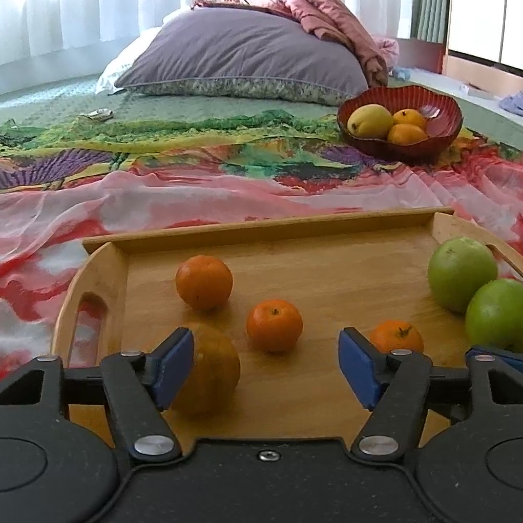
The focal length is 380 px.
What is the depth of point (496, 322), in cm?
21.1
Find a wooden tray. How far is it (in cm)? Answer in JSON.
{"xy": [348, 269], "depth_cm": 32.2}
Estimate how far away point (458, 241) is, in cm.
26.8
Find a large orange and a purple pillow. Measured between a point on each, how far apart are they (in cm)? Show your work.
Large orange: at (203, 280), depth ≈ 26.0 cm
Purple pillow: at (217, 51), depth ≈ 89.6 cm
Gap in the image plane ≈ 52.4 cm
Depth gap = 89.6 − 26.0 = 63.6 cm
Distance = √(gap in the image plane² + depth gap²) = √(52.4² + 63.6²) = 82.4 cm
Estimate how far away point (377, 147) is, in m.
0.559
